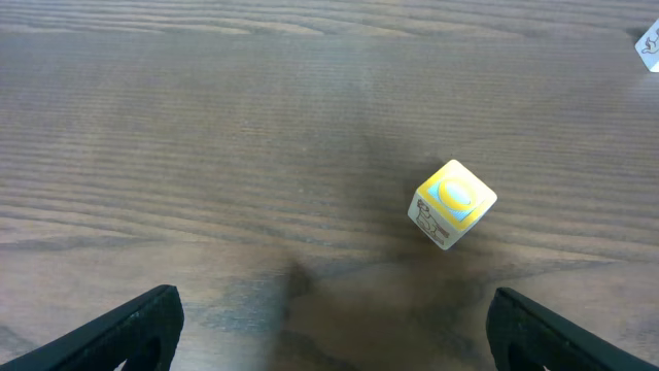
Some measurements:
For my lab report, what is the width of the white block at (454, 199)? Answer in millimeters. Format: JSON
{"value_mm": 40}
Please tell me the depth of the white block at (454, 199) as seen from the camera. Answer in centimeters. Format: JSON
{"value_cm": 16.4}
